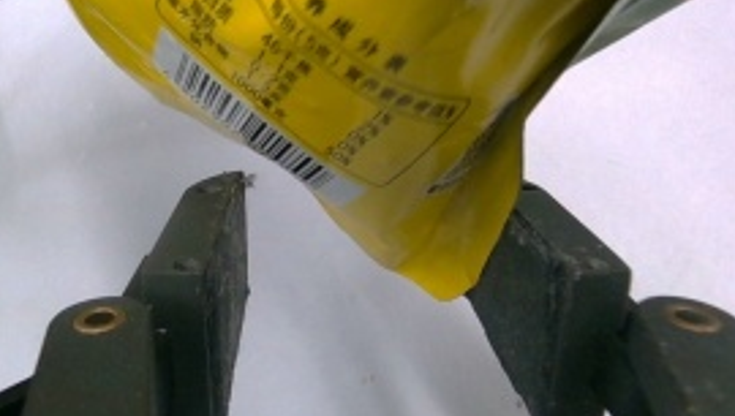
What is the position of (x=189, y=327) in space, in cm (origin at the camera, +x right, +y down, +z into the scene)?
(-2.2, 1.5, 7.3)

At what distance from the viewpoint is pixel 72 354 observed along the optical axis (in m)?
0.061

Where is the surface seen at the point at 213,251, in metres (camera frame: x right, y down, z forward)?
(-0.021, 0.006, 0.079)

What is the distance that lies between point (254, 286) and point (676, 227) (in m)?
0.121

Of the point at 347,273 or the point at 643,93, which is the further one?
the point at 643,93

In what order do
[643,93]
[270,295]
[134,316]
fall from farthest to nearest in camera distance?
[643,93]
[270,295]
[134,316]

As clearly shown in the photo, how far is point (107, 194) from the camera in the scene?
8.05 inches

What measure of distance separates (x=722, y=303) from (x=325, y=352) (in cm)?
10.2

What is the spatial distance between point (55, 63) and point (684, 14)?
25.8cm

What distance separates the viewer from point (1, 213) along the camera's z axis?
20.6cm

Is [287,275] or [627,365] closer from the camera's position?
[627,365]

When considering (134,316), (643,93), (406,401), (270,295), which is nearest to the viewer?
(134,316)

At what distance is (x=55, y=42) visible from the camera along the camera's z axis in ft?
0.865

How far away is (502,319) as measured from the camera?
3.64 inches

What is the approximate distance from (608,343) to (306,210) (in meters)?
0.124

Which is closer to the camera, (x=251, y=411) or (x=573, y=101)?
(x=251, y=411)

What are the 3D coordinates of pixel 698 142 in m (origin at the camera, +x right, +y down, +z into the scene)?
(0.100, -0.020, 0.189)

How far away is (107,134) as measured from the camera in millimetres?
223

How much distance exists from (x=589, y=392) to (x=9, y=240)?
0.641 ft

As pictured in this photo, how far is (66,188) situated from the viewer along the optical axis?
20.9 cm

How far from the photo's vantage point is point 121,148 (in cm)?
21.8

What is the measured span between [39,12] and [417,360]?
25.7 cm

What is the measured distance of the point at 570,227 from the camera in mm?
85
